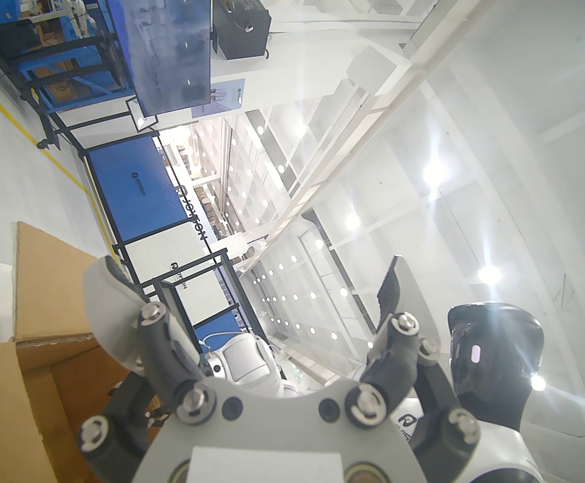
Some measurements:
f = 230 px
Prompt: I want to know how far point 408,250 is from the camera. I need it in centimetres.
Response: 498.1

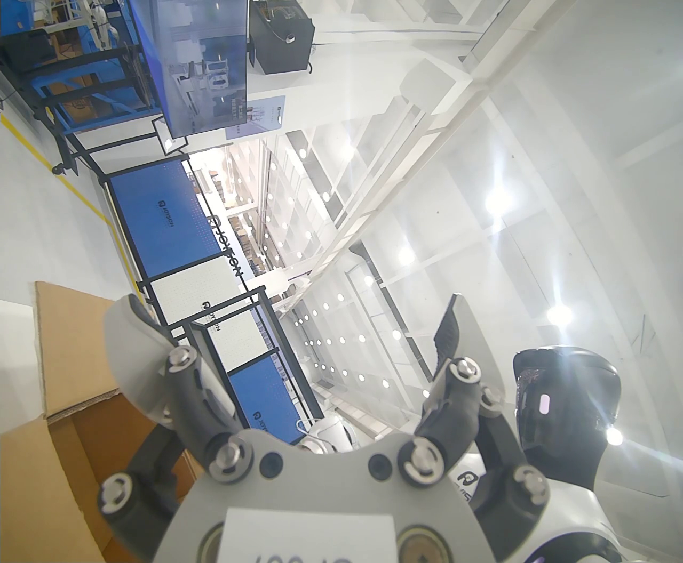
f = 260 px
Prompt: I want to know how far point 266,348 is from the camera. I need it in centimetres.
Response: 314.2

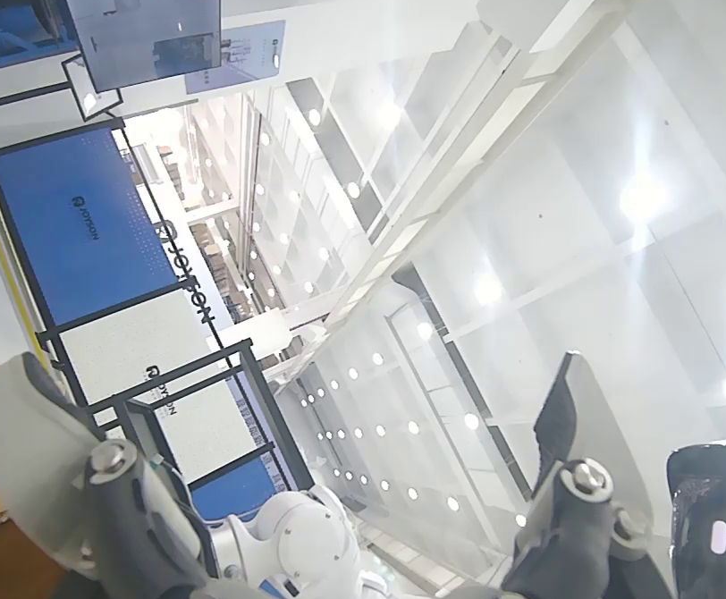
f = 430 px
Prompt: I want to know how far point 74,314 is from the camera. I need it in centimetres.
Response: 286.9

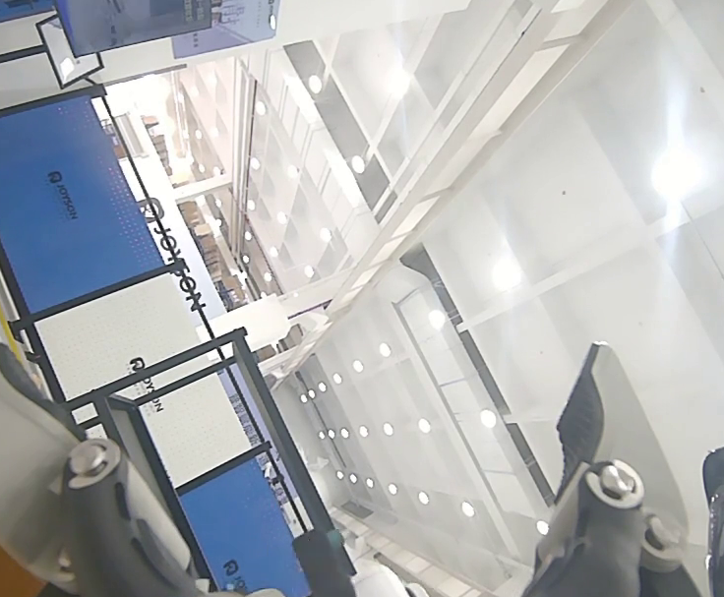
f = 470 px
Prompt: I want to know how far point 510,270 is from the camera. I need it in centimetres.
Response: 565.1

